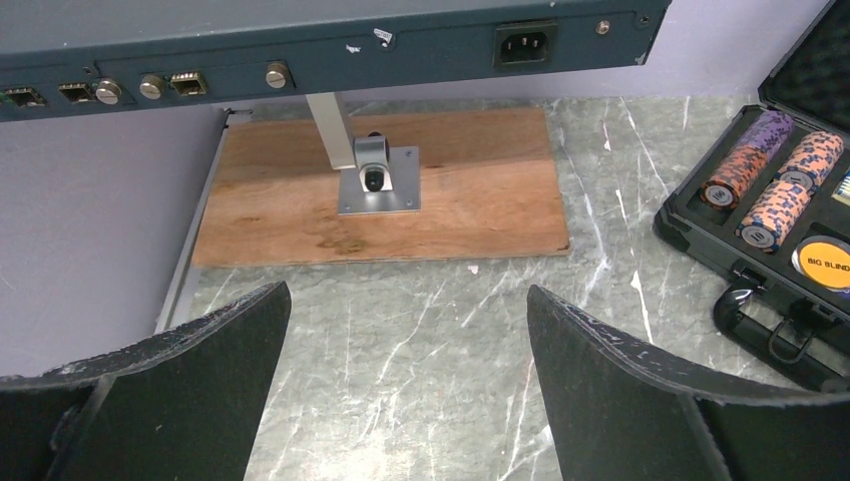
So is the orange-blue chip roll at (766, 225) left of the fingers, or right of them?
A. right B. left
A. right
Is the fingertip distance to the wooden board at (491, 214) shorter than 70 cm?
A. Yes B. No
A. Yes
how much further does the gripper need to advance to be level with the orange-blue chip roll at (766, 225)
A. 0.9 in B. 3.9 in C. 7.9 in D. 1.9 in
C. 7.9 in
